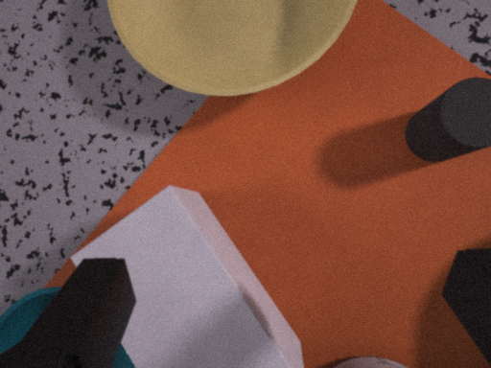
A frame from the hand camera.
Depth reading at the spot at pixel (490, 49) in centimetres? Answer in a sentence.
In camera coordinates, the spot at pixel (490, 49) has a depth of 18.6 centimeters.
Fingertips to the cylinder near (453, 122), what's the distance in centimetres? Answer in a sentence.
The cylinder near (453, 122) is located 11.1 centimeters from the end effector's fingertips.
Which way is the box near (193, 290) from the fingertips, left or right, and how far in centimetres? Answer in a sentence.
The sideways correction needed to align the end effector with the box near (193, 290) is 3.5 centimeters to the left.
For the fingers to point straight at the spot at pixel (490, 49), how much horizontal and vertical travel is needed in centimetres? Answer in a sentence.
Relative to where the gripper currently aims, the spot at pixel (490, 49) lies 13.2 centimeters to the right and 4.7 centimeters up.
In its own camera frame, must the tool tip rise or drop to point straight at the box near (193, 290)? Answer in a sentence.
For the jaws to point directly at the box near (193, 290), the camera frame direction is down.
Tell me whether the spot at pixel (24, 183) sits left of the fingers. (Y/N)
Y
